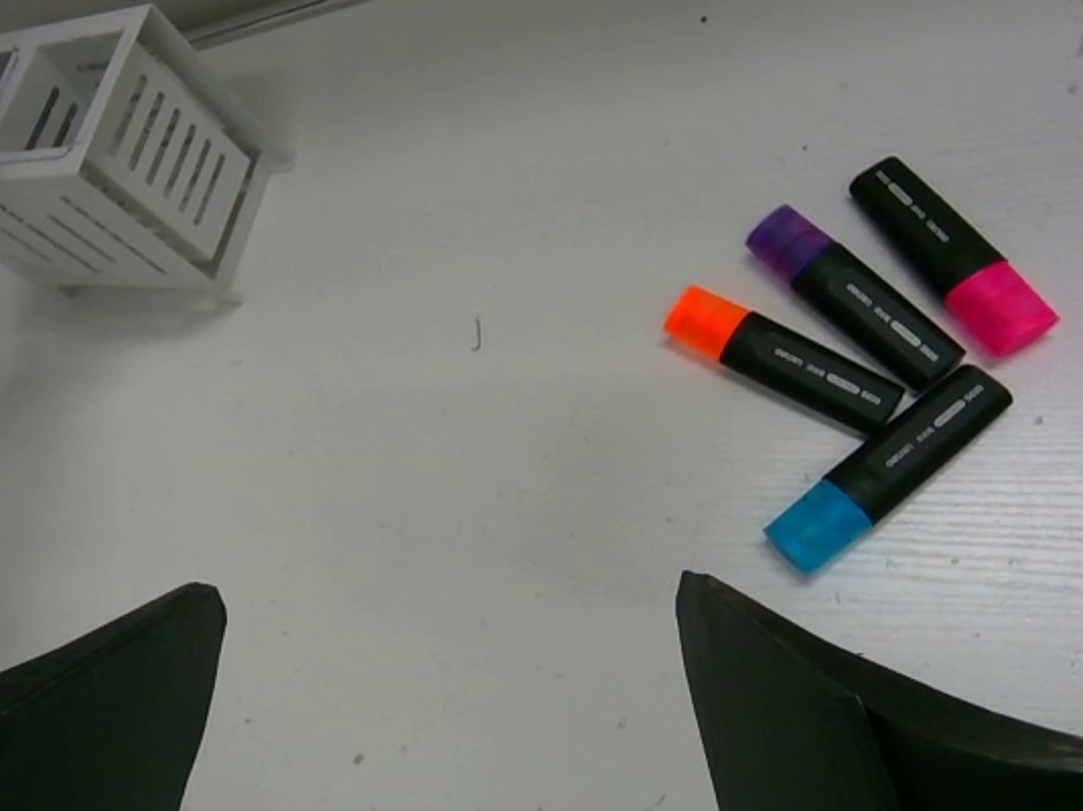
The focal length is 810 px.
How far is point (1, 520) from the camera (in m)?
0.54
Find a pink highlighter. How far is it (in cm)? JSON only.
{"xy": [966, 272], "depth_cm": 32.1}
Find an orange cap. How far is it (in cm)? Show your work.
Pixel: (704, 319)
Opposite edges: (676, 305), (732, 335)
Apparent span = √((732 − 676)² + (335 − 305)²) = 64 px
Actual span ≈ 2.9 cm
Depth = focal length × actual span ÷ apparent span = 810 × 2.9 ÷ 64 = 36.7 cm
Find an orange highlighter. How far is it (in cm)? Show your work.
Pixel: (753, 345)
Opposite edges: (675, 307), (891, 415)
Apparent span = √((891 − 675)² + (415 − 307)²) = 241 px
Actual span ≈ 10.3 cm
Depth = focal length × actual span ÷ apparent span = 810 × 10.3 ÷ 241 = 34.6 cm
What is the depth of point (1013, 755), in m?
0.07
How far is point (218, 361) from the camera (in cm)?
50.1
